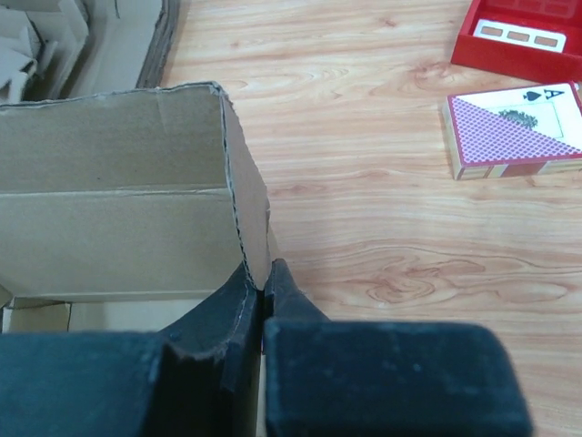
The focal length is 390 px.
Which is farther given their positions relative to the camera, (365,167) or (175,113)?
(365,167)

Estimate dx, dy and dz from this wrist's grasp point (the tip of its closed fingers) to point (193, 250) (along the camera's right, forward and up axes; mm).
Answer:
(-35, 26, 3)

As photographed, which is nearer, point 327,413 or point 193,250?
point 327,413

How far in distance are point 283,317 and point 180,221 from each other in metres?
0.084

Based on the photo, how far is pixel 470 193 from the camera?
297 mm

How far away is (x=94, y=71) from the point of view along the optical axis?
0.377m

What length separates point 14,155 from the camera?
12.5 centimetres

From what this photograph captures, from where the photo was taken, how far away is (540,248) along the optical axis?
27.4 centimetres

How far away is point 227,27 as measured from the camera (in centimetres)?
40.1

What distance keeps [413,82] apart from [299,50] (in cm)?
11.3

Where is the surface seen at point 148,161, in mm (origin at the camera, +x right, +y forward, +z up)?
(-46, 126, 19)

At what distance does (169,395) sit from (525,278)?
0.944 feet

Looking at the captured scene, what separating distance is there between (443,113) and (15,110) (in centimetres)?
30.3

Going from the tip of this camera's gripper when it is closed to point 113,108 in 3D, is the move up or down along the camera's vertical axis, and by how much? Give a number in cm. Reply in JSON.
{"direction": "up", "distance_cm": 4.8}

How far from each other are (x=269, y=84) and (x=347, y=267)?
189 mm

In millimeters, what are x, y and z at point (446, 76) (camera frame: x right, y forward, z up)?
(135, 338, 122)

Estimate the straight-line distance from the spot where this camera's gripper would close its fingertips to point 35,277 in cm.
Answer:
13.9

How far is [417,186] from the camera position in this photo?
12.01 inches

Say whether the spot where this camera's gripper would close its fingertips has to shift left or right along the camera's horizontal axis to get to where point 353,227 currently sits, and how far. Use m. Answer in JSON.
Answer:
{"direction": "right", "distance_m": 0.057}

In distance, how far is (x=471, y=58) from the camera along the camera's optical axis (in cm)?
32.8

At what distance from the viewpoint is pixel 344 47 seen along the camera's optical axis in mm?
367

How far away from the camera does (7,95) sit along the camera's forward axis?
0.334 meters

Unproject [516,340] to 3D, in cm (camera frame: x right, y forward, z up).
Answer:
(14.6, 25.5, -7.9)

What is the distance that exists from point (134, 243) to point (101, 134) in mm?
68

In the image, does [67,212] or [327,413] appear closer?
[327,413]

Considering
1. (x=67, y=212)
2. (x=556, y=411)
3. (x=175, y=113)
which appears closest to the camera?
(x=175, y=113)

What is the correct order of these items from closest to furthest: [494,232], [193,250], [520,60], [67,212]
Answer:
[67,212]
[193,250]
[494,232]
[520,60]
